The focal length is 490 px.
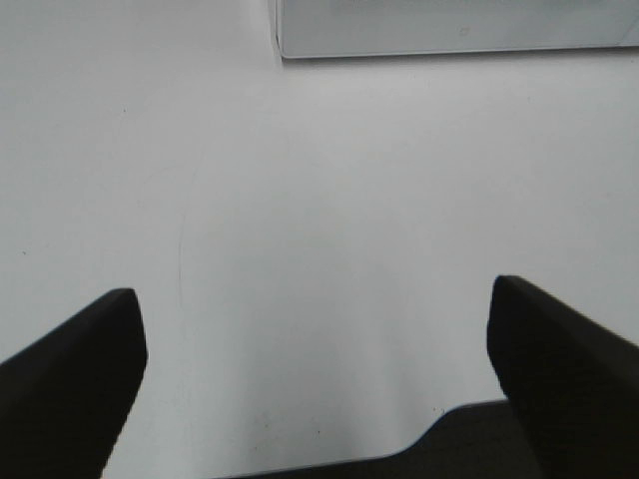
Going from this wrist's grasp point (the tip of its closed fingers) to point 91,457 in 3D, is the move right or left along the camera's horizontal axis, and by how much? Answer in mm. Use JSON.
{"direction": "left", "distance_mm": 44}

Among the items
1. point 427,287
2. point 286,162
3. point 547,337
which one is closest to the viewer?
point 547,337

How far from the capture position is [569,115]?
468mm

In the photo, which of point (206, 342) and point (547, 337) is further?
point (206, 342)

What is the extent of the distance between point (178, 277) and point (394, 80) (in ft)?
0.898

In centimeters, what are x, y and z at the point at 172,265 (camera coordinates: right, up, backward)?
(-10.8, -3.6, -36.7)

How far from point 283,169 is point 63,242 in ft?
0.581

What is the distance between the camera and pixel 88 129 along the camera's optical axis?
1.389 feet

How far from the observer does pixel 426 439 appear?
0.318 metres

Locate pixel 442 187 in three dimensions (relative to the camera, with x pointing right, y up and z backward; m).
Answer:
(0.106, 0.026, -0.418)

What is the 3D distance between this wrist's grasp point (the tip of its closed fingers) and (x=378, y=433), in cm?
22.8

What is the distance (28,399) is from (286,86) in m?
0.415

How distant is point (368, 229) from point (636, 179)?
0.805 ft

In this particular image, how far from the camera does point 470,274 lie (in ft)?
1.244

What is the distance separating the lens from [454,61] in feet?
1.620

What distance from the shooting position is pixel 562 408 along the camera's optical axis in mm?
92

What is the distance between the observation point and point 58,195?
390 millimetres

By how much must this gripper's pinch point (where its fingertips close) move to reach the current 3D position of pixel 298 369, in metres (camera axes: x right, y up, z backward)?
(-0.013, -0.072, -0.215)

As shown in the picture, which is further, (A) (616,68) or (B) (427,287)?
(A) (616,68)

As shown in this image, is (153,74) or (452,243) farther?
(153,74)

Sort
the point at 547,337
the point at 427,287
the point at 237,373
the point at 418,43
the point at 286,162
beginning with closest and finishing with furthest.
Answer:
the point at 547,337 < the point at 237,373 < the point at 427,287 < the point at 286,162 < the point at 418,43

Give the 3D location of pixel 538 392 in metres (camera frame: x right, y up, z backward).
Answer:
(0.045, -0.036, -0.101)

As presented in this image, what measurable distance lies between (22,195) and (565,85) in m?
0.496

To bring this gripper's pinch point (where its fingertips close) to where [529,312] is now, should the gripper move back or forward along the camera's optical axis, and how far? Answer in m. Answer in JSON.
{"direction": "back", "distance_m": 0.019}

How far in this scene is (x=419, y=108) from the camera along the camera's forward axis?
46.0 centimetres

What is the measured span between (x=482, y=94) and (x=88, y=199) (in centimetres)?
36.3

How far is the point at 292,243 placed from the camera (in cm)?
38.3
